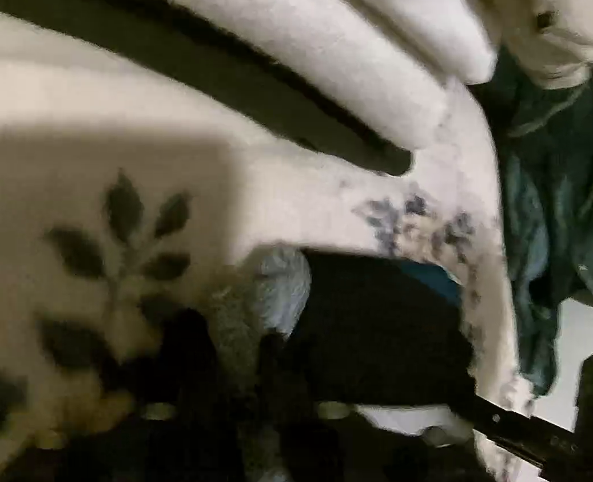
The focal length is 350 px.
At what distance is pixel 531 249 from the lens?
428 millimetres

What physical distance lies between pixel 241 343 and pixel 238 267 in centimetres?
3.3

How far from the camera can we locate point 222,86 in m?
0.137

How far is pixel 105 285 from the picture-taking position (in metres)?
0.104

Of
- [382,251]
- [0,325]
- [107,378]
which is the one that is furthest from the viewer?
[382,251]

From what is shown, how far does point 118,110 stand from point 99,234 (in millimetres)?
48

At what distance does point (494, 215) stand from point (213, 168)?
396 mm

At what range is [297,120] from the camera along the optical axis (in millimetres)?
161

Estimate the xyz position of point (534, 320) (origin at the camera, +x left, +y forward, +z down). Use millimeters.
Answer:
(-396, 468, 123)

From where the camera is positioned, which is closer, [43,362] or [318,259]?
[43,362]

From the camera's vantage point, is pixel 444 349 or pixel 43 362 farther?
pixel 444 349

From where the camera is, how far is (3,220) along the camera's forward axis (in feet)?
0.267

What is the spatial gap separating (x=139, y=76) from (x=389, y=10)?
9.8cm

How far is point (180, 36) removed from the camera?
0.374 ft

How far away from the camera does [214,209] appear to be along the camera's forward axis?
13.8cm

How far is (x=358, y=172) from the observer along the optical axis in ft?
0.693

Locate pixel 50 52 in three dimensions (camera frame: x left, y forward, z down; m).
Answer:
(0.088, 0.094, -0.073)

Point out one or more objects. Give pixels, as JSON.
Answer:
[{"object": "dark green cloth", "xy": [580, 206]}]
